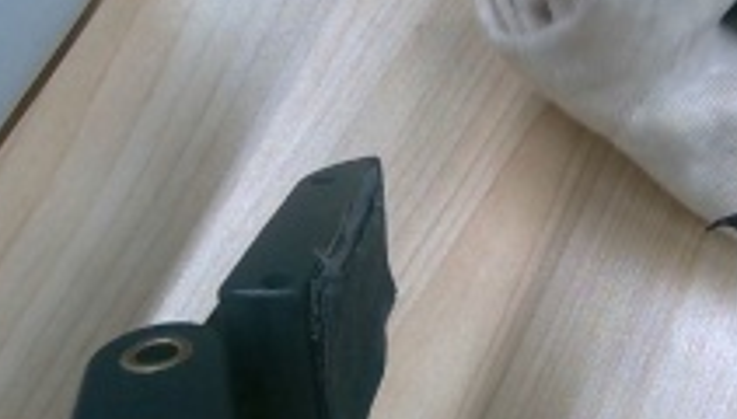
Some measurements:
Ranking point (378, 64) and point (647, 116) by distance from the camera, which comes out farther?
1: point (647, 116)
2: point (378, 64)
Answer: 2: point (378, 64)
